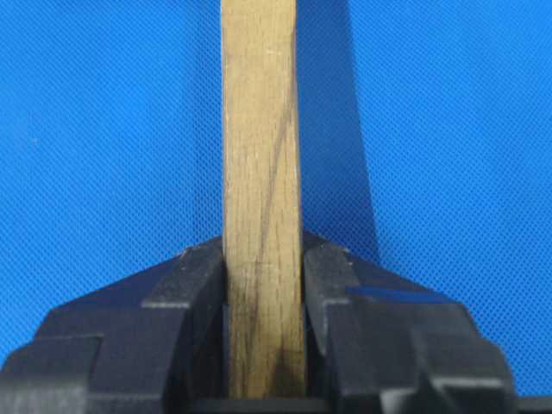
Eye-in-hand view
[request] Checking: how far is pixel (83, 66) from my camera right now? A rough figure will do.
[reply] That's 16 cm.
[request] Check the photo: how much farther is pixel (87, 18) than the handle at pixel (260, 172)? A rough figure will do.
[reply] 4 cm more distance.
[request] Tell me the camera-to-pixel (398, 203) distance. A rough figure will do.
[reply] Roughly 15 cm.
